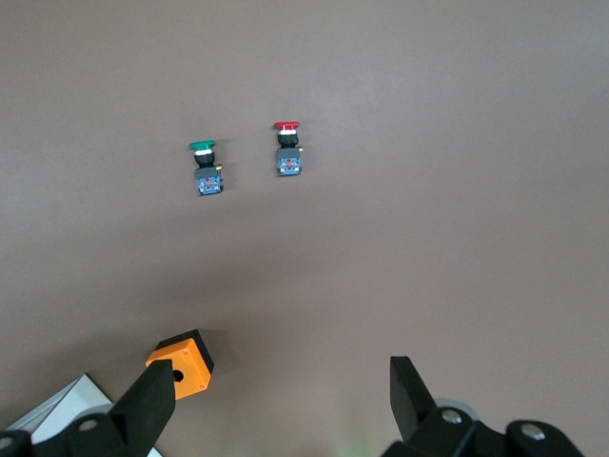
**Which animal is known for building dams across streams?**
The beaver.

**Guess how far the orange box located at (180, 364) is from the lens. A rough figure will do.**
572 mm

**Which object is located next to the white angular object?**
The orange and black block is next to the white angular object.

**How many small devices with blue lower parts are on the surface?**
There are two small devices with blue lower parts.

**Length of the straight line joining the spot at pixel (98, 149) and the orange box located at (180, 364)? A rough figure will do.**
354 mm

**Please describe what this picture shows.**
The picture shows a plain greyish surface with two small switch-like devices, one with a green top and one with a red top, along with an orange and black block, a partly visible white object and black gripper fingers at the lower edge.

